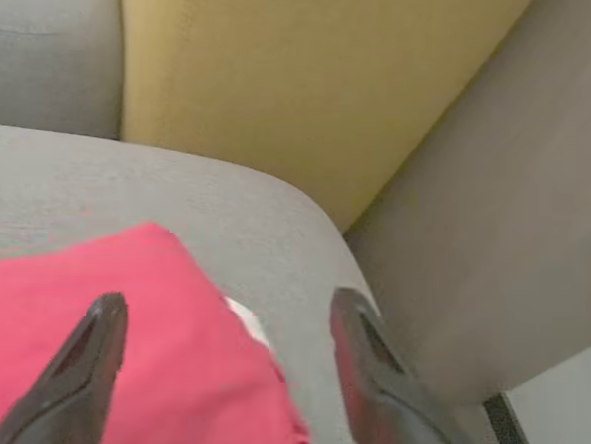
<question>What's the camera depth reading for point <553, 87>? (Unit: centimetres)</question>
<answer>45.7 cm</answer>
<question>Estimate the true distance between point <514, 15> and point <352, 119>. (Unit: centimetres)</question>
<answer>15.0 cm</answer>
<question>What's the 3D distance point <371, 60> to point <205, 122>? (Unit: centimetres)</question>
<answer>15.1 cm</answer>
